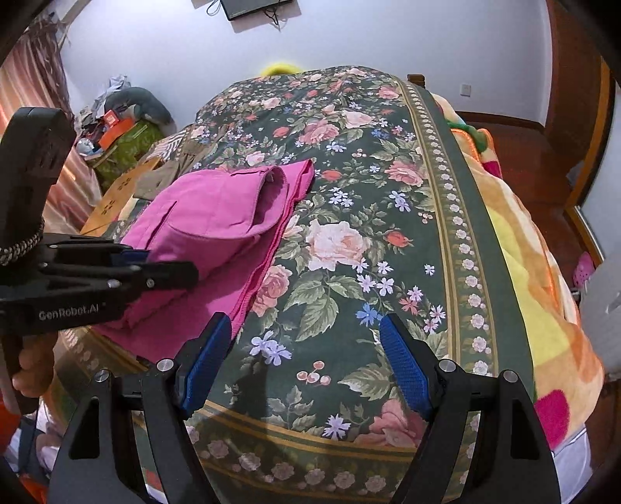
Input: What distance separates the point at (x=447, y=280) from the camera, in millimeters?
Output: approximately 167 mm
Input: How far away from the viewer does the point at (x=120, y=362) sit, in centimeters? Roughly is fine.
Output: approximately 13 cm
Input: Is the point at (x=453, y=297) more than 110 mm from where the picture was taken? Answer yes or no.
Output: yes
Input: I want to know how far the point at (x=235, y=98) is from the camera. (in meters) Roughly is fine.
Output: approximately 0.61 m
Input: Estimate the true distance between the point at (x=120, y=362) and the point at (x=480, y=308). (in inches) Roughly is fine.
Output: approximately 11 in
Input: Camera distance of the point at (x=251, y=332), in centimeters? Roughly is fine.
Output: approximately 16 cm
